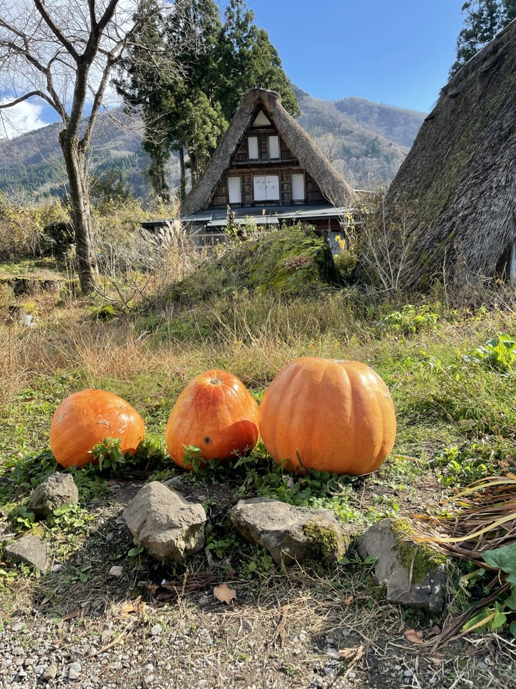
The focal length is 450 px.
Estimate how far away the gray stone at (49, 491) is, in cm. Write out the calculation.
Edge pixels: (26, 507), (77, 487)
Physical size ~ 29.4 cm
Size in pixels = sqrt((77 - 26)**2 + (507 - 487)**2) = 55 px
Depth = focal length * physical size / size in pixels = 450 * 29.4 / 55 = 240.5 cm
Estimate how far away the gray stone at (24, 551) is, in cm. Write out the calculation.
Edge pixels: (5, 547), (49, 568)
Physical size ~ 23.0 cm
Size in pixels = sqrt((49 - 5)**2 + (568 - 547)**2) = 49 px
Depth = focal length * physical size / size in pixels = 450 * 23.0 / 49 = 211.2 cm
